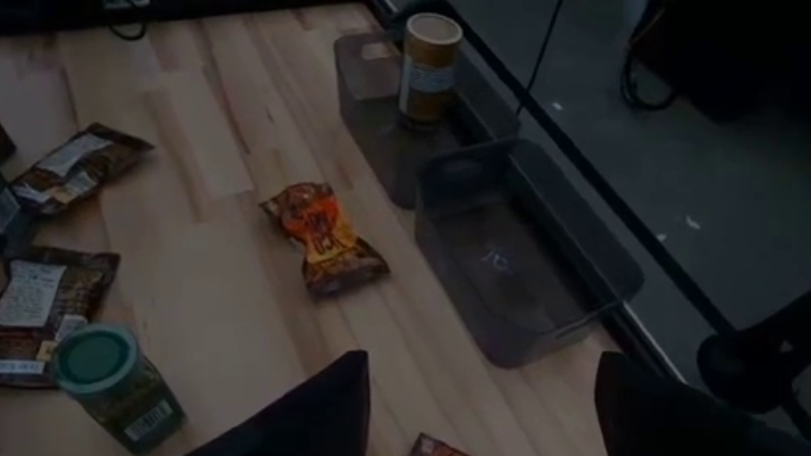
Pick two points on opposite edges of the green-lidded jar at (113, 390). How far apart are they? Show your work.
Physical span ≈ 4.3 cm
Opposite edges: (90, 414), (145, 359)
Span in the image = sqrt((145 - 90)^2 + (414 - 359)^2) = 78 px
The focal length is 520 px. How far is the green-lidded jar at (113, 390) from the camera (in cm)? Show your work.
Depth = focal length * physical span / span in the image = 520 * 4.3 / 78 = 28.7 cm
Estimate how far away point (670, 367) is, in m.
0.460
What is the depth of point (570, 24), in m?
2.564
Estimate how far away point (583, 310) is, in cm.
50.4
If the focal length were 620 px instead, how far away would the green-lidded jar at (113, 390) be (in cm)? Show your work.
Depth = focal length * physical span / span in the image = 620 * 4.3 / 78 = 34.2 cm
